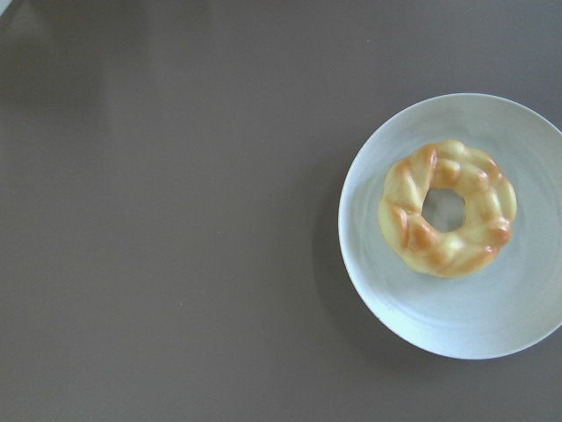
**From this vantage point, how far off is the spot at pixel (323, 121) in mm?**
340

**From this vantage point, how far off is the spot at pixel (328, 149) in mm?**
338

**From this vantage point, how far off is the spot at pixel (227, 75) in mm?**
343

